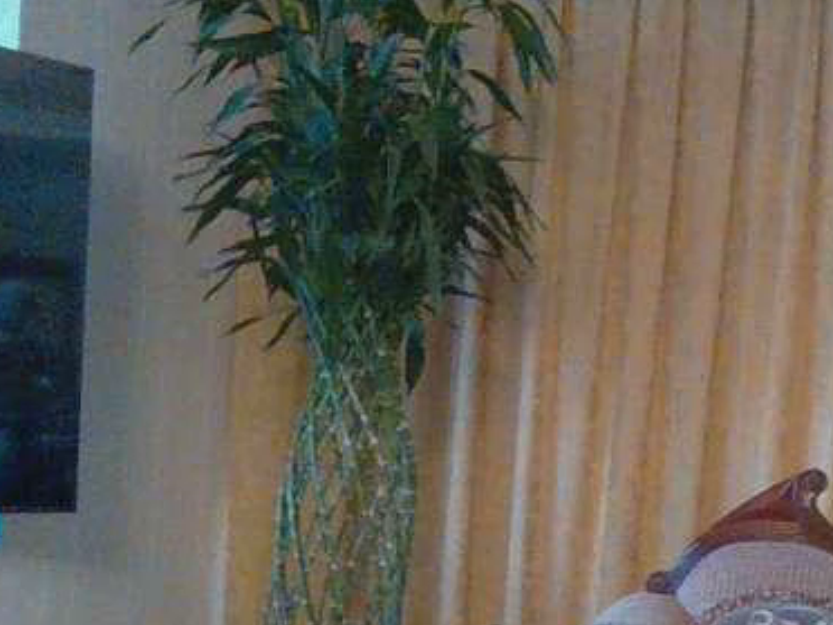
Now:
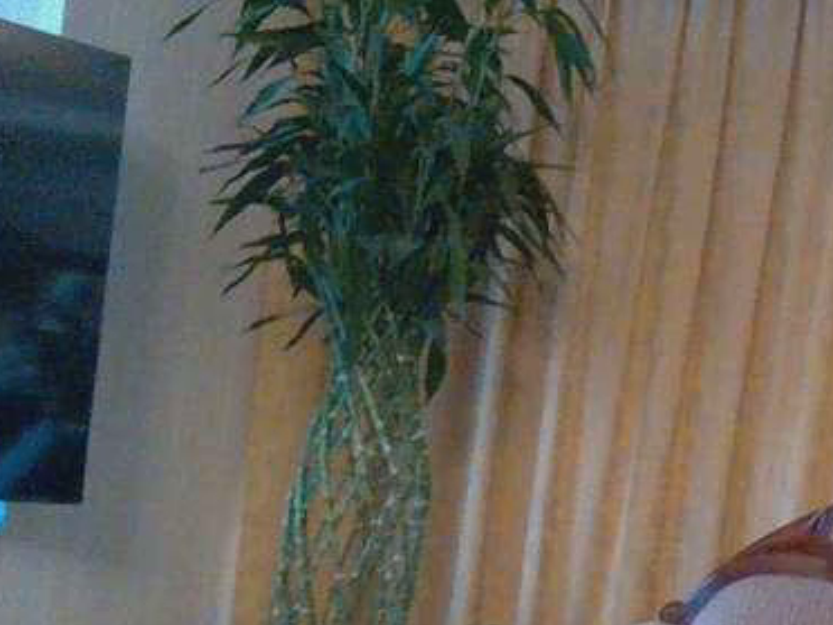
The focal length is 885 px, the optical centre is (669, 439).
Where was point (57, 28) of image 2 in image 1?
[14, 43]
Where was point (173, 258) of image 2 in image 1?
[144, 265]
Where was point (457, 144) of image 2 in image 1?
[424, 140]
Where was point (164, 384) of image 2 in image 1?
[144, 389]
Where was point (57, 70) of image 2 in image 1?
[19, 86]
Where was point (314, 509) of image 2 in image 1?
[306, 503]
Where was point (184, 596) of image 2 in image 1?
[178, 597]
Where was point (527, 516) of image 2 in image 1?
[510, 498]
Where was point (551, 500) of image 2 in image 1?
[533, 482]
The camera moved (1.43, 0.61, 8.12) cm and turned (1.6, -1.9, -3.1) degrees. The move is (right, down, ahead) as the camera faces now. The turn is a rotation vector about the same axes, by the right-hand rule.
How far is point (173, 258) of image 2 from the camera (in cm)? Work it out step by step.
In image 1: (144, 265)
Lens distortion: small
Without the rotation = (144, 265) rotated by (-1.6, 1.9, 3.1) degrees = (195, 267)
Shift in x = 195 − 173 = 22 px
Pixels from centre = 195 − 669 = -474 px
Depth = (focal length × move right − pixels from centre × move ahead) ÷ shift = (885 × 1.43 − (-474) × 8.12) ÷ 22 = (1265.55 − (-3848.88)) ÷ 22 = 5114.43 ÷ 22 = 232.5 cm
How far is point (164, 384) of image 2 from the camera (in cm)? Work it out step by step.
In image 1: (144, 389)
Lens distortion: small
Without the rotation = (144, 389) rotated by (-1.6, 1.9, 3.1) degrees = (186, 388)
Shift in x = 186 − 164 = 22 px
Pixels from centre = 186 − 669 = -483 px
Depth = (focal length × move right − pixels from centre × move ahead) ÷ shift = (885 × 1.43 − (-483) × 8.12) ÷ 22 = (1265.55 − (-3921.96)) ÷ 22 = 5187.51 ÷ 22 = 235.8 cm
